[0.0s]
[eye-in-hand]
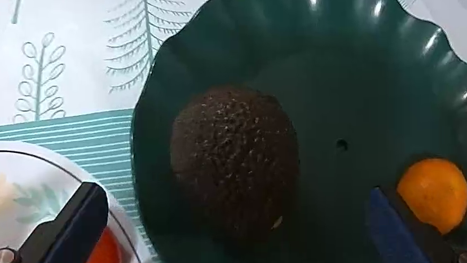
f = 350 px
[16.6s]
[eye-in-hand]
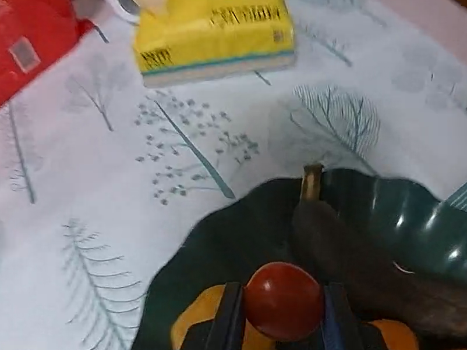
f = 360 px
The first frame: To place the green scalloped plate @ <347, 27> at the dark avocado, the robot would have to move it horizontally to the left in the image.
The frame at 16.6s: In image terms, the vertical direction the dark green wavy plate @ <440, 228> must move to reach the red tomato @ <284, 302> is down.
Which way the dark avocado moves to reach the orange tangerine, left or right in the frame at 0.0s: right.
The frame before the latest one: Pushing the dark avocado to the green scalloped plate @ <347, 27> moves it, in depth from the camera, farther
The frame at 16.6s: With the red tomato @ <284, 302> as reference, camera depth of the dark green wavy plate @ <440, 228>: farther.
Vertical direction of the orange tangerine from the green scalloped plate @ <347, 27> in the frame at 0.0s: down
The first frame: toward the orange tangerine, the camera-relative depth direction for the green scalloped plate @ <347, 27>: closer
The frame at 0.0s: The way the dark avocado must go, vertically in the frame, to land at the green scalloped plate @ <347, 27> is up.
